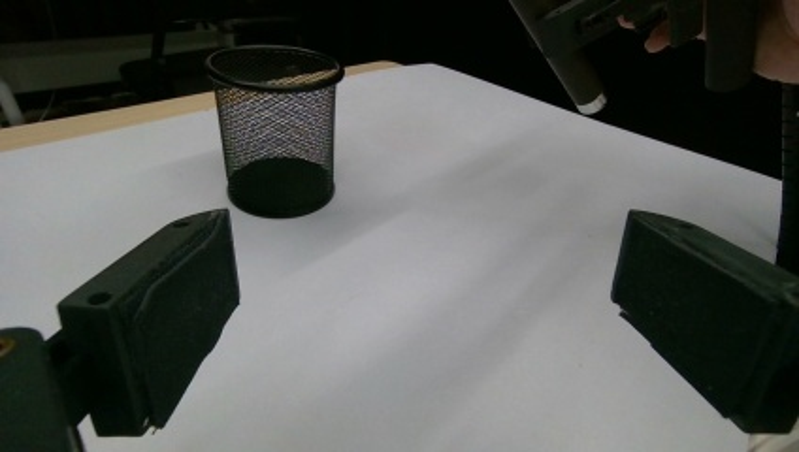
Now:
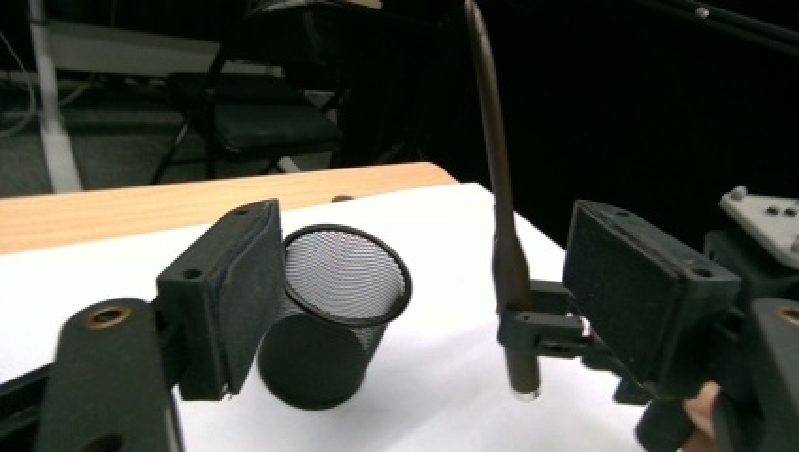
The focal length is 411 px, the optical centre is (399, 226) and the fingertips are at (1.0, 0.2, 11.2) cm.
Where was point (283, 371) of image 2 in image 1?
[252, 197]
